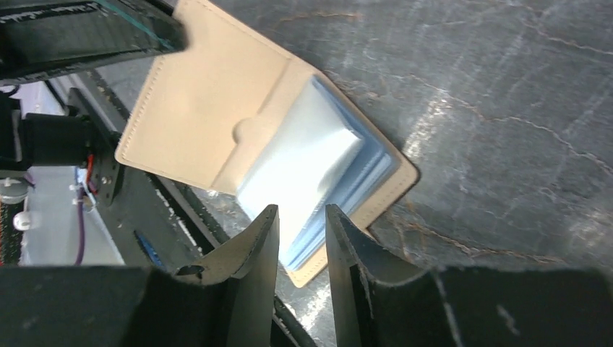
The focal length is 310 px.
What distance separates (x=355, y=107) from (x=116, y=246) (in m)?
0.346

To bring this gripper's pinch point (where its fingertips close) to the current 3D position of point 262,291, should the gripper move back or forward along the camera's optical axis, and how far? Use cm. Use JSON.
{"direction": "back", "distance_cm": 6.2}

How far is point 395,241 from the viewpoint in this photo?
6.11 inches

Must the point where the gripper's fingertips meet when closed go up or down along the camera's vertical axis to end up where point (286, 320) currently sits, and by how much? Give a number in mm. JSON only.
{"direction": "down", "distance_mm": 81}

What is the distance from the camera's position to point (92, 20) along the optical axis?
0.134 m

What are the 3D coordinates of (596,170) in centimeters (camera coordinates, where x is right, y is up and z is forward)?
(10.2, 0.1, 10.8)

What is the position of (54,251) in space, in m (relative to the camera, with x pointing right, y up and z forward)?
(-0.443, -0.137, 0.547)

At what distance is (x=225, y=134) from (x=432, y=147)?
11.7 centimetres

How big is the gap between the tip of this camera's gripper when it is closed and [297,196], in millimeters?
24

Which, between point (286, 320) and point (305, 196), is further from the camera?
point (286, 320)

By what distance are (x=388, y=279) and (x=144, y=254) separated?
31.5cm

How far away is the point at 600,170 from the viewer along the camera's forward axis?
10.7 cm

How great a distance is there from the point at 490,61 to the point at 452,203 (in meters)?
0.061

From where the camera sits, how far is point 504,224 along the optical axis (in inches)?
4.95

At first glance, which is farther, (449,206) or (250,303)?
(449,206)

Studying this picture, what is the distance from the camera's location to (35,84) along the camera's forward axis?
0.555 meters

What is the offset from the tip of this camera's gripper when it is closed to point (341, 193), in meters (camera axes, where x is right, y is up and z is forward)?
(0.020, 0.007, 0.013)

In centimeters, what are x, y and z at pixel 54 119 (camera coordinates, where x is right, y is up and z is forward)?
(-29.2, 6.4, 36.1)

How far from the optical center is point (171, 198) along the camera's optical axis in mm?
299

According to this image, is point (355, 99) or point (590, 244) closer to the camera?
point (590, 244)

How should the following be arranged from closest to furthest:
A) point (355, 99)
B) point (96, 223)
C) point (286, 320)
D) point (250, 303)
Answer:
point (250, 303), point (355, 99), point (286, 320), point (96, 223)

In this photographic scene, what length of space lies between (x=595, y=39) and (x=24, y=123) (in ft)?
1.536

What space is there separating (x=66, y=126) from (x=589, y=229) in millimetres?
465

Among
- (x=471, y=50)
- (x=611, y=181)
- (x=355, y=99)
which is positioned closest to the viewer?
(x=611, y=181)

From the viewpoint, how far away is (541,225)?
0.388 ft

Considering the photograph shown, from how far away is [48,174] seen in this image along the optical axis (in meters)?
0.556

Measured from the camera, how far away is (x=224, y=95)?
175mm
